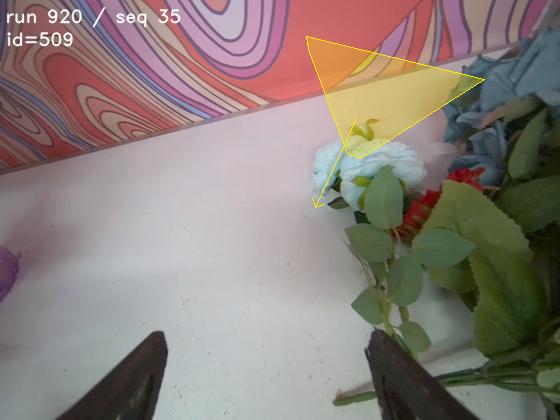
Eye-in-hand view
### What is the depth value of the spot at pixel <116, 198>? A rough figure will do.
Its depth is about 39 cm.

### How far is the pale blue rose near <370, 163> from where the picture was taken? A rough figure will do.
I'd estimate 23 cm.

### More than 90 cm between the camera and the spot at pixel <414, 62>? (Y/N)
N

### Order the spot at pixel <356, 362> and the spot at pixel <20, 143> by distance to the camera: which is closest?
The spot at pixel <356, 362> sits closer.

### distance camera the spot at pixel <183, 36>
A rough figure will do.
Maybe 36 cm.

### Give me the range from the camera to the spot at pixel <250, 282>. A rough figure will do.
That's 27 cm.

